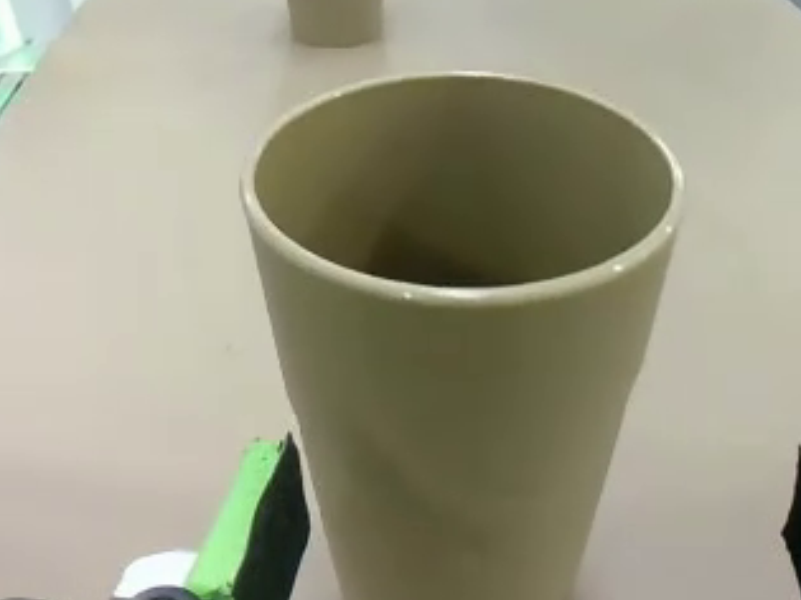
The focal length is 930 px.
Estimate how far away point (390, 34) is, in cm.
65.6
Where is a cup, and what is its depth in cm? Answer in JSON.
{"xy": [464, 232], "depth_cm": 23.8}
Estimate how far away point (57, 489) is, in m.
0.30
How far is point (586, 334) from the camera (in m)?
0.16
